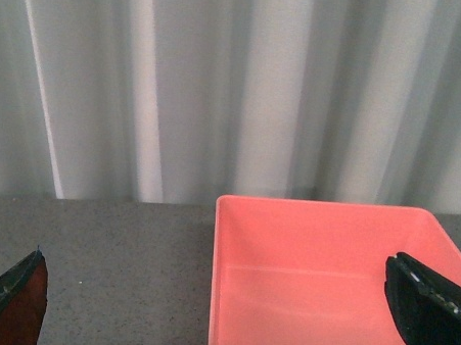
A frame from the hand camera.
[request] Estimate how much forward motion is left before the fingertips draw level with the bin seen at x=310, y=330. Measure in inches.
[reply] 8.6 inches.
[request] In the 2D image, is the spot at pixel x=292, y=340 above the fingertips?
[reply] No.
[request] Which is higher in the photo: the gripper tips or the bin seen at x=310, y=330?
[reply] The gripper tips.
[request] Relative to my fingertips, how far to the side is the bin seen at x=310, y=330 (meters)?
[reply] Right 0.136 meters.
